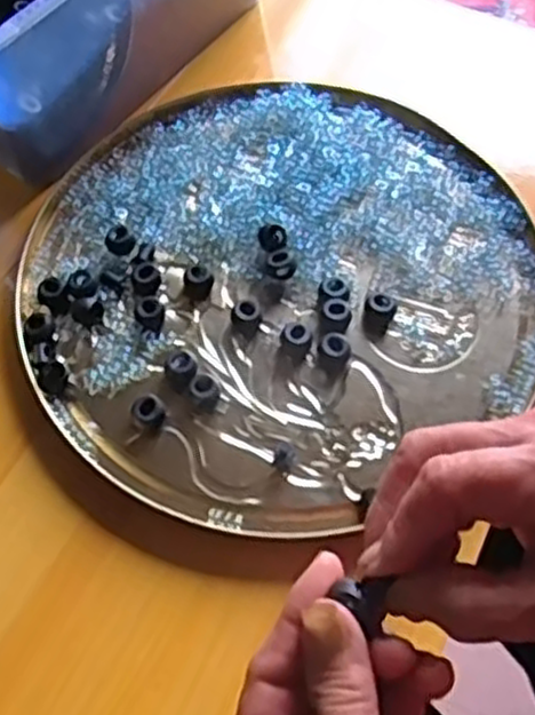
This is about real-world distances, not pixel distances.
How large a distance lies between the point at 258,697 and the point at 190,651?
0.313 feet

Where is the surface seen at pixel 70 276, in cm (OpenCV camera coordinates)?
(-11.4, -4.8, 46.1)

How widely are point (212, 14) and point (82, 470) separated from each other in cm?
34.1

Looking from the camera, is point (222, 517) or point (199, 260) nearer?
point (222, 517)

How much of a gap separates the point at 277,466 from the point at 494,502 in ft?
0.507

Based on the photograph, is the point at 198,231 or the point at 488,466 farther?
the point at 198,231

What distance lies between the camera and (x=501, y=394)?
0.441m

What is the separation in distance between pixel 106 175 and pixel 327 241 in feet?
0.490

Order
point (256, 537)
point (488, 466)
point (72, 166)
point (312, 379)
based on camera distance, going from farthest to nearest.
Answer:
1. point (72, 166)
2. point (312, 379)
3. point (256, 537)
4. point (488, 466)

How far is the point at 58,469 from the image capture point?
41.4 cm

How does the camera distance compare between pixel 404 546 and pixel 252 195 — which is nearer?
pixel 404 546

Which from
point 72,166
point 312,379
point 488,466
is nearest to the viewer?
point 488,466

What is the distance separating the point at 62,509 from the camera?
41.7 centimetres

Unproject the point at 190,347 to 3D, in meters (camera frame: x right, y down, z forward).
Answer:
(-0.043, -0.007, 0.452)

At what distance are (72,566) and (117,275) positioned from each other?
0.159 m

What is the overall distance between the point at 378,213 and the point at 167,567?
233mm

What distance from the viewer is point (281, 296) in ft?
1.550

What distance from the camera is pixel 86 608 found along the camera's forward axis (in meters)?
0.400

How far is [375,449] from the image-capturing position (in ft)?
1.406

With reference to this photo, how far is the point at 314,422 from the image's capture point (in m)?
0.434

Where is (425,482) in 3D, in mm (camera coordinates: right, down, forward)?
(53, 41, 292)

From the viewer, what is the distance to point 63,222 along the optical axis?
0.488 m

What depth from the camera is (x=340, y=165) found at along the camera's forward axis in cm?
50.1
